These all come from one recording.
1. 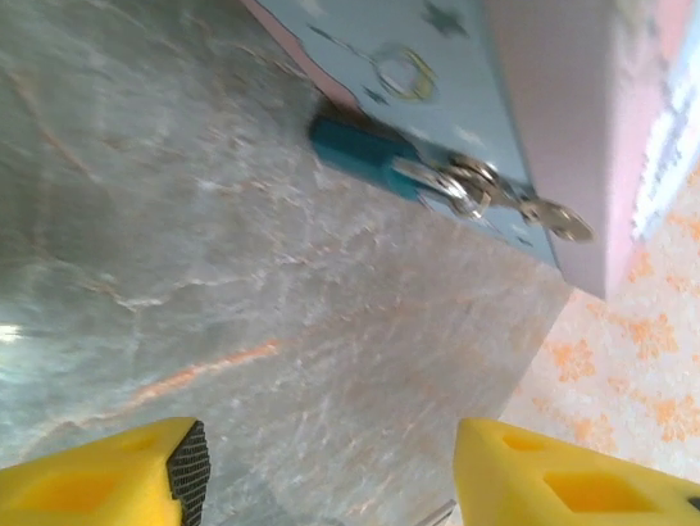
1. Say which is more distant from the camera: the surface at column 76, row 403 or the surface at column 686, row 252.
I think the surface at column 686, row 252.
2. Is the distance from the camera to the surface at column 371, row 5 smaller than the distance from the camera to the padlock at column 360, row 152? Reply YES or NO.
YES
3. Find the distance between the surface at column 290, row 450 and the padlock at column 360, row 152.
That's roughly 5.6 inches.
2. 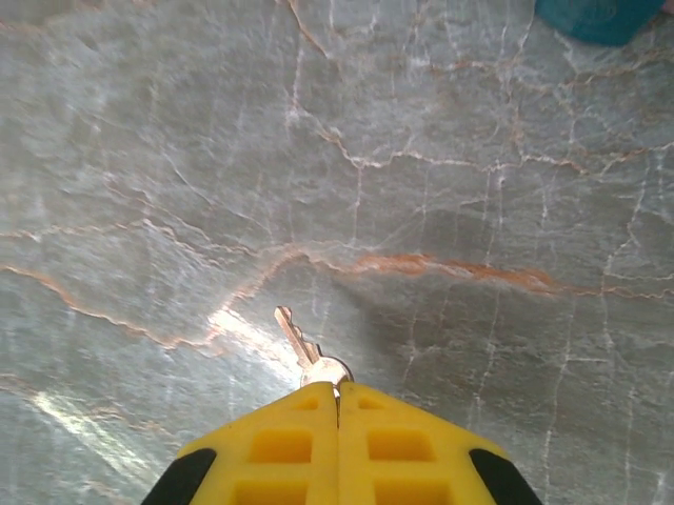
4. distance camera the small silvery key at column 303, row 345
Looks like 5.0 inches.
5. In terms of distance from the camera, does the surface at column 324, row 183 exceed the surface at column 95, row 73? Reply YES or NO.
NO
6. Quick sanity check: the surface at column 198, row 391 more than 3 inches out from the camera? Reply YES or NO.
YES
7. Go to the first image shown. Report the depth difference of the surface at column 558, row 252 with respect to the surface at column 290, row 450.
Looks like -2.9 inches.
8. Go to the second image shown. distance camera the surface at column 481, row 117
About 4.4 inches from the camera.
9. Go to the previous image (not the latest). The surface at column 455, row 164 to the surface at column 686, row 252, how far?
About 25.4 inches, straight-line.
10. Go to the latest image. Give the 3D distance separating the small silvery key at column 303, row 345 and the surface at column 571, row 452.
It's about 3.1 inches.
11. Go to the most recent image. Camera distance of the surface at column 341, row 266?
Roughly 4.8 inches from the viewpoint.
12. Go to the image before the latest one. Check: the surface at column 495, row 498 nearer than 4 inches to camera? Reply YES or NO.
YES
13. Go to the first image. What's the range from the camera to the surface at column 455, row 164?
Roughly 4.5 inches from the viewpoint.
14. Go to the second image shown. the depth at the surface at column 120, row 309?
That's 5.6 inches.
